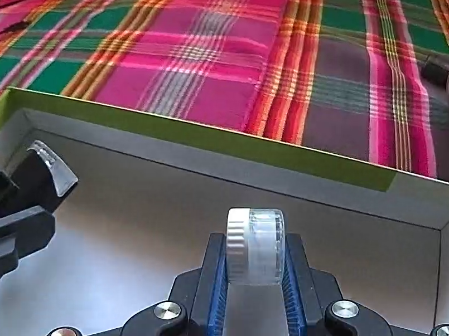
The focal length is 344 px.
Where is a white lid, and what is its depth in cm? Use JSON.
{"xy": [256, 247], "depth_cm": 10.4}
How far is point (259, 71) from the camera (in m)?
0.21
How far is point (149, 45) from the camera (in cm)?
23.2
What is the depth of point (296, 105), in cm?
19.4
